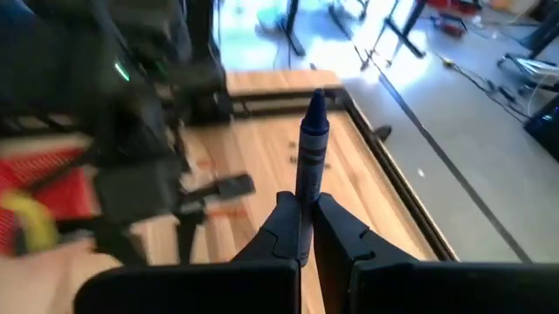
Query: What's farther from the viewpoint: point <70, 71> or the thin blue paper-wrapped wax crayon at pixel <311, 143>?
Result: Point <70, 71> sits farther back.
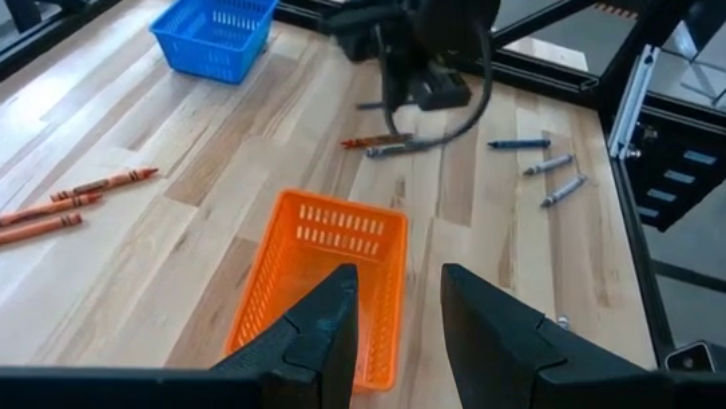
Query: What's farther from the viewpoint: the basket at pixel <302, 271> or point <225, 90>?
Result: Point <225, 90> sits farther back.
